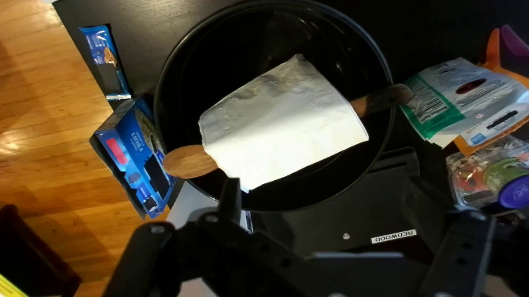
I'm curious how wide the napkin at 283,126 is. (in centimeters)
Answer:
15.9 cm
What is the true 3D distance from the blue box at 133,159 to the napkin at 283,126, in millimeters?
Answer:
342 mm
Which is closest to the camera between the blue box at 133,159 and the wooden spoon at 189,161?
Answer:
The wooden spoon
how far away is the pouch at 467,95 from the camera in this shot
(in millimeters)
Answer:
486 mm
